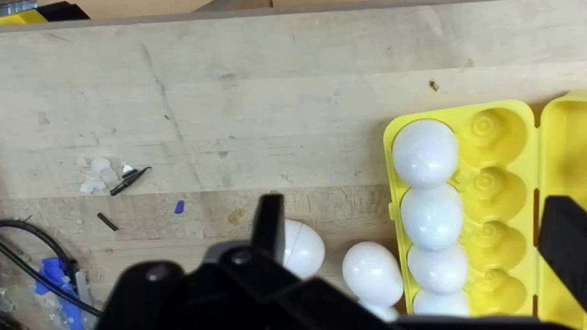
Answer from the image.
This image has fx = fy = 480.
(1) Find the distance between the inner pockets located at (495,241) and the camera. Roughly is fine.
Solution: 379 millimeters
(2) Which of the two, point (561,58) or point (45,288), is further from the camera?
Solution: point (45,288)
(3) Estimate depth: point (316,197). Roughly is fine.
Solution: 391 millimeters
